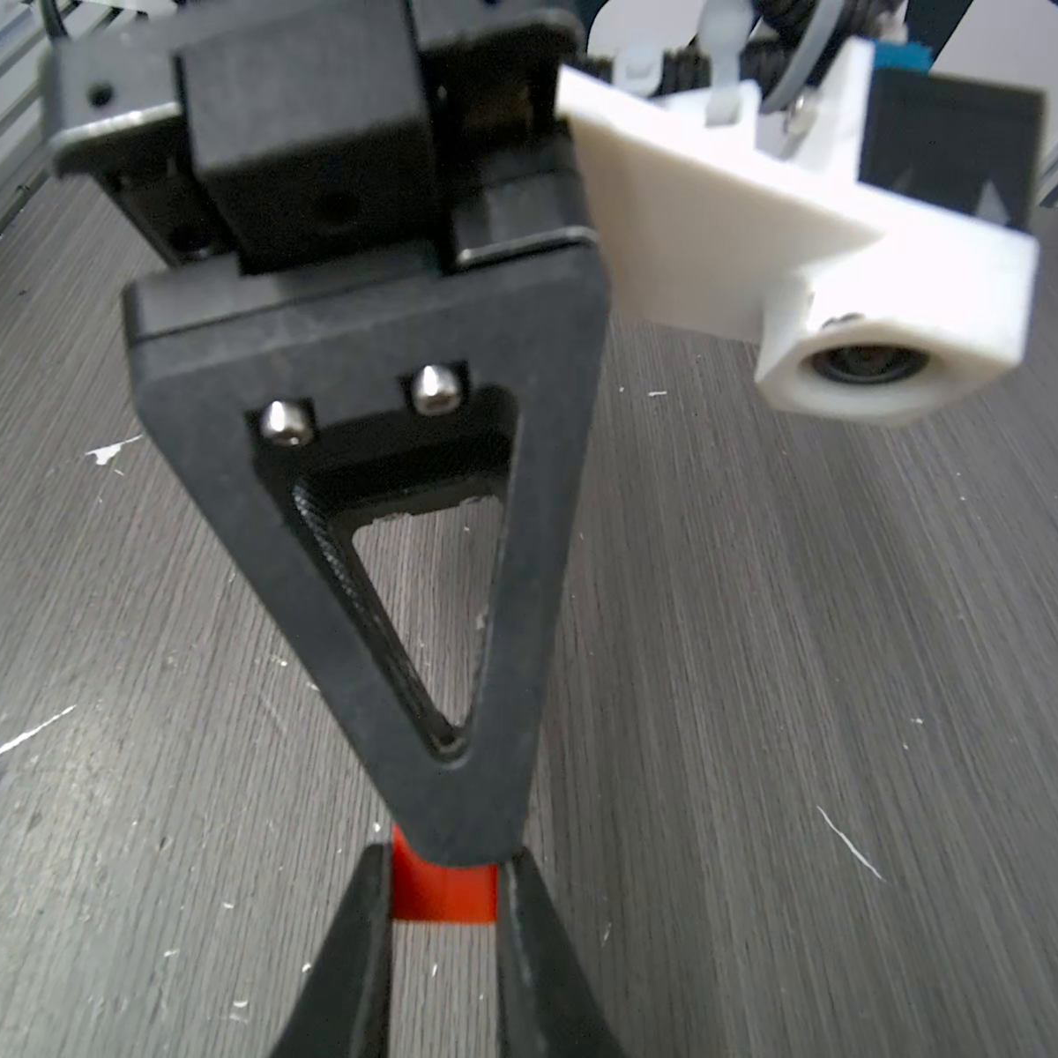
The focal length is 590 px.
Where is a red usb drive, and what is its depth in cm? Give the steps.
Pixel: (443, 905)
Endpoints: (393, 874), (498, 875)
Span in pixels = √((498 − 393)² + (875 − 874)²) = 105 px
Physical span ≈ 1.6 cm
Depth = focal length × physical span ÷ span in pixels = 590 × 1.6 ÷ 105 = 9.0 cm
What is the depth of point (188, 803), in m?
0.174
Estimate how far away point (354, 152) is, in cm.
6.7
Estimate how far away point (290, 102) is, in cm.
6.6
